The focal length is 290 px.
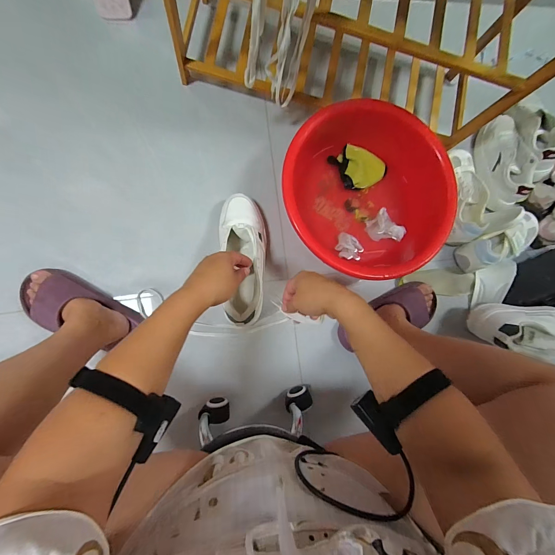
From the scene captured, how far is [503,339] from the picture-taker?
2.026 feet

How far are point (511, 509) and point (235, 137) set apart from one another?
78.9 centimetres

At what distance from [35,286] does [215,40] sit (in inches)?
26.17

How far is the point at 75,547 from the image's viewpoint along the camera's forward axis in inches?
7.31

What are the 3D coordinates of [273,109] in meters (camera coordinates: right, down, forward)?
(-0.009, -0.423, 0.720)

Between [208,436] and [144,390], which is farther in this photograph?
[208,436]

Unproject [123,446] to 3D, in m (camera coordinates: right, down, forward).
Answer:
(-0.136, 0.149, 0.254)

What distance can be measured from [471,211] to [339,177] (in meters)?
0.347

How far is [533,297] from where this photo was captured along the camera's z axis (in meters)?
0.703

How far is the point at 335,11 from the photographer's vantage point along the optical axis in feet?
1.646

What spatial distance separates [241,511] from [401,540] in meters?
0.144

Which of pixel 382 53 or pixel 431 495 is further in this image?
pixel 382 53

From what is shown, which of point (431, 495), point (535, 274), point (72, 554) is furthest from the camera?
point (535, 274)

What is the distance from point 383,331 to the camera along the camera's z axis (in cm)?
32.9

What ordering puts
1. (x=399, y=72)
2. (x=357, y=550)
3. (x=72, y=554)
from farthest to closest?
(x=399, y=72) > (x=357, y=550) > (x=72, y=554)

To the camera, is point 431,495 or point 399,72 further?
point 399,72

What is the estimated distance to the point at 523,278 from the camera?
0.715 metres

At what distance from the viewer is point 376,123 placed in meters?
0.690

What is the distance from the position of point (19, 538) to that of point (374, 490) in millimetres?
332

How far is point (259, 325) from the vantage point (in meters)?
0.673

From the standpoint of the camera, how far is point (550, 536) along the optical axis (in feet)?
0.622

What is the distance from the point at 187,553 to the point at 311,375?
47.0cm

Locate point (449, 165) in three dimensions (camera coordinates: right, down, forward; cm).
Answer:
(37.6, -24.5, 62.8)
